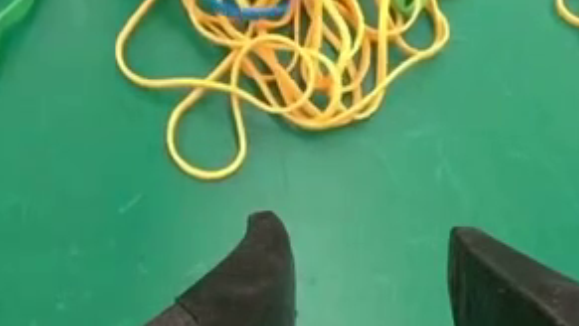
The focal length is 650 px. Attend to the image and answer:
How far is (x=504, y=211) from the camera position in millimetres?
232

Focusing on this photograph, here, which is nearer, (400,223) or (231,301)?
(231,301)

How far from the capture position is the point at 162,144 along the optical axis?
0.733 ft

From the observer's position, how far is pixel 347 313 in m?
0.206

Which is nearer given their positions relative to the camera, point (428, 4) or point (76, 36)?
point (76, 36)

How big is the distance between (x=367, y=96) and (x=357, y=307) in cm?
7.8

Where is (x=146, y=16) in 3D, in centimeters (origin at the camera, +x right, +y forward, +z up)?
(-5.4, 24.8, 5.6)

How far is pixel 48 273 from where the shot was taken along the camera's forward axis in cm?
19.8

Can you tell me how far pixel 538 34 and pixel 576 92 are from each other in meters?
0.031

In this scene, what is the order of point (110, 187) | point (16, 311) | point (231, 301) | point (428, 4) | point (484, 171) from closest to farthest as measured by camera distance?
point (231, 301) < point (16, 311) < point (110, 187) < point (484, 171) < point (428, 4)

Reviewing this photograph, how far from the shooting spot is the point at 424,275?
0.216 metres

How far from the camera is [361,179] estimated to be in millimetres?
229

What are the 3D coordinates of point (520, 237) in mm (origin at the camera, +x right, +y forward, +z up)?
(82, 227, -26)

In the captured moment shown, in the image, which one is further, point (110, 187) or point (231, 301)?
point (110, 187)

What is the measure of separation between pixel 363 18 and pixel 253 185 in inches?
3.32

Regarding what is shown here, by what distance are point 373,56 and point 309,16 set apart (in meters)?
0.030

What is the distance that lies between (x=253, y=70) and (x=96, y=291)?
9.5 cm

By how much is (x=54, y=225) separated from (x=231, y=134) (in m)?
0.065

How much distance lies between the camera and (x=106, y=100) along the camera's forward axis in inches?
8.98

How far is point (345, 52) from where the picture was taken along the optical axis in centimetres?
24.4

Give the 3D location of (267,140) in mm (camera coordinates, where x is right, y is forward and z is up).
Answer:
(-7, 231, 8)

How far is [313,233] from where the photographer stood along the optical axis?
217mm

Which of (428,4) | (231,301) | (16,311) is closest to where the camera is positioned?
(231,301)
